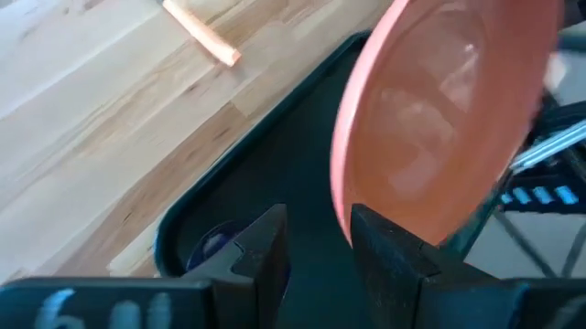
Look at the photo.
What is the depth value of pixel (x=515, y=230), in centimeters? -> About 156.1 centimeters.
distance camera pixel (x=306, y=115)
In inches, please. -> Somewhere near 16.2 inches.
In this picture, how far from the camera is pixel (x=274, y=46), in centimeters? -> Estimated at 40.9 centimeters.
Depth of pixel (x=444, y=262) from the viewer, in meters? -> It's roughly 0.064 meters from the lens.
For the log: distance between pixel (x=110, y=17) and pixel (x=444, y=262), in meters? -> Roughly 0.422 meters in a straight line.
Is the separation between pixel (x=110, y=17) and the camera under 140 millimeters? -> no
